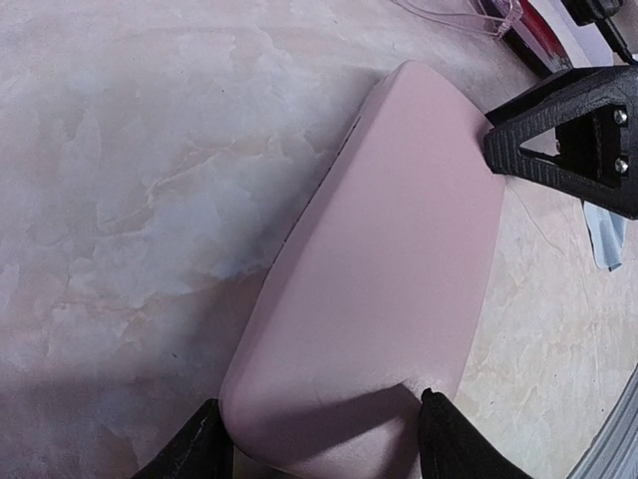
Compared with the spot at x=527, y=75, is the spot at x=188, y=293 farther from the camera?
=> no
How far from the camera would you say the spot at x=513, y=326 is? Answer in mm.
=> In camera coordinates, the spot at x=513, y=326 has a depth of 163 millimetres.
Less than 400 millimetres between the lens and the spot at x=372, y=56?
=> yes
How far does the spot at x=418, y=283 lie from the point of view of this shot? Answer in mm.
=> The estimated depth of the spot at x=418, y=283 from the camera is 103 millimetres.
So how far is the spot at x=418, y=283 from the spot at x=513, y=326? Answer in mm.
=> The spot at x=513, y=326 lies at a distance from the spot at x=418, y=283 of about 100 millimetres.
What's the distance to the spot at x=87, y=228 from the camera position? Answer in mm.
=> Seen from the camera, the spot at x=87, y=228 lies at a depth of 96 millimetres.
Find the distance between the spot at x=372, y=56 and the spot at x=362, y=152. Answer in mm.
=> Measured in 3D, the distance from the spot at x=372, y=56 to the spot at x=362, y=152 is 95 millimetres.
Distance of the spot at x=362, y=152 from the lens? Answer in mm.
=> The spot at x=362, y=152 lies at roughly 109 millimetres from the camera.
